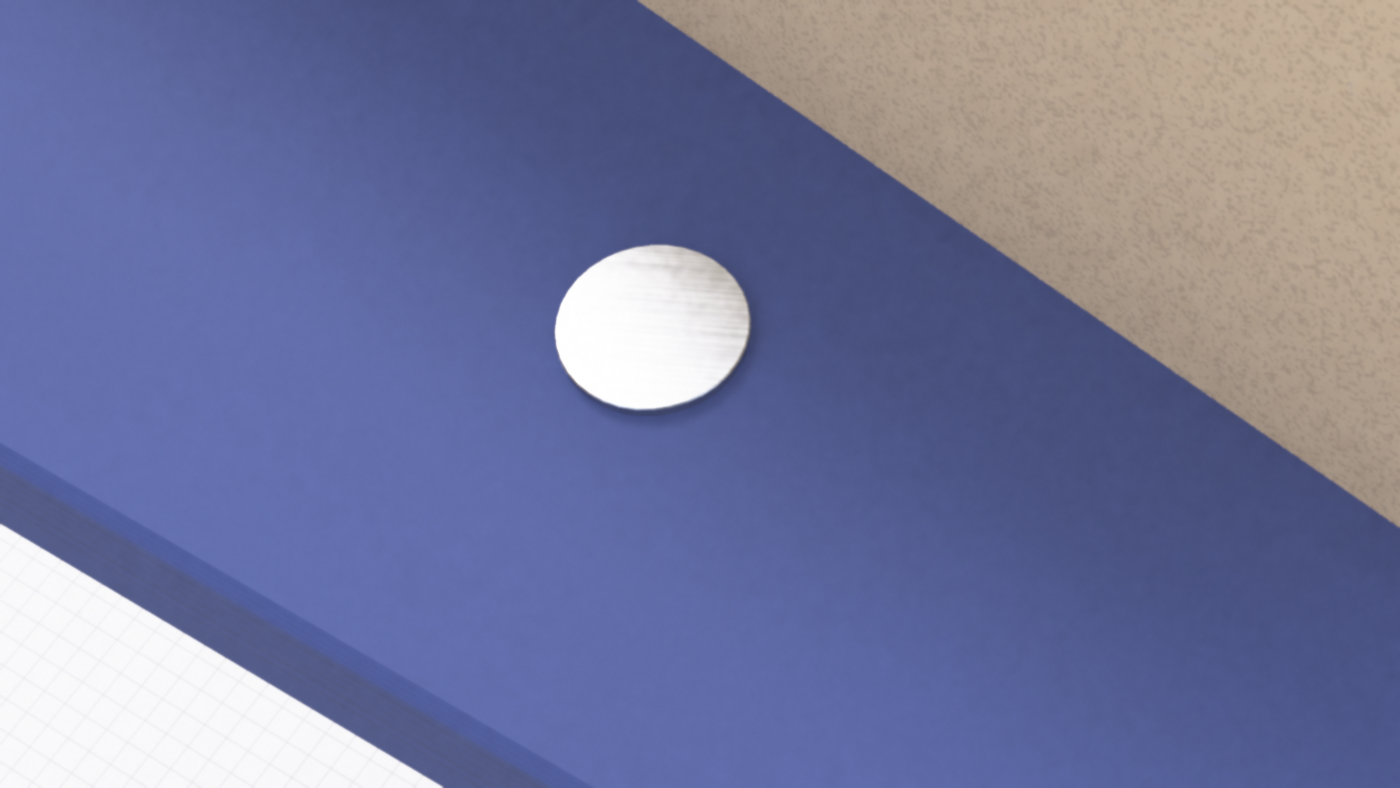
The estimated depth of the coin at (653, 330) from the camera is 14.2 inches.
Between the point at (1245, 120) and the point at (1087, 436), the one more in the foreground is the point at (1245, 120).
The distance between the lens and the point at (1125, 87) is 12.4 inches.
From the lens, the point at (656, 299) is about 14.3 inches away.
